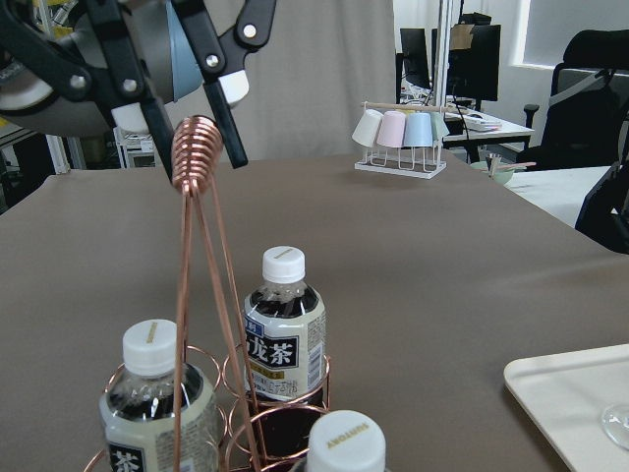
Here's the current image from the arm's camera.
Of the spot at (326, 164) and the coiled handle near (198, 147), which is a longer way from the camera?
the spot at (326, 164)
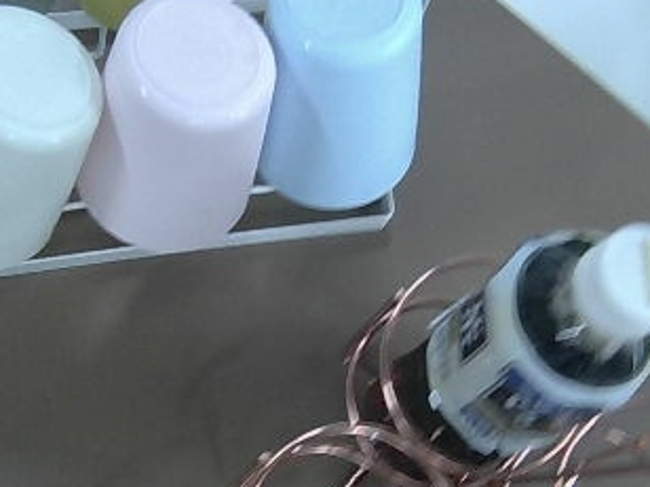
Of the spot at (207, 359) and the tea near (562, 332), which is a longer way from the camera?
the spot at (207, 359)
